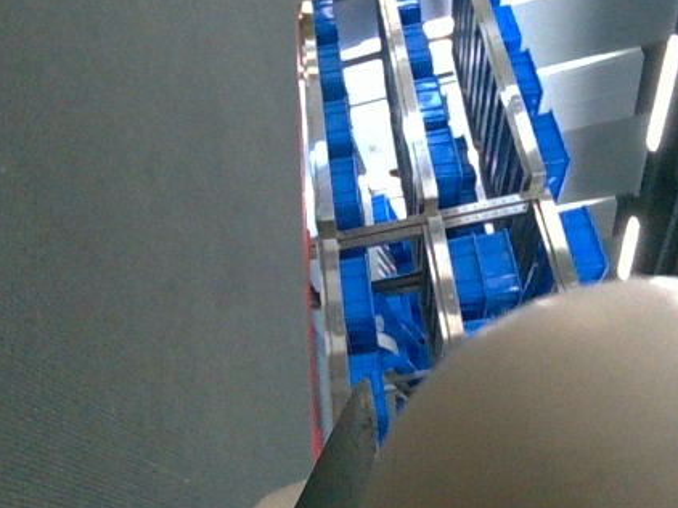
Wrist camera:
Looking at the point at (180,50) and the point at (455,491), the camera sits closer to the point at (455,491).
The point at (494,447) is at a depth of 7.5 cm.
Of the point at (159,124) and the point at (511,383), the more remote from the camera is the point at (159,124).
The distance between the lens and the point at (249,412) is 56.6 cm.
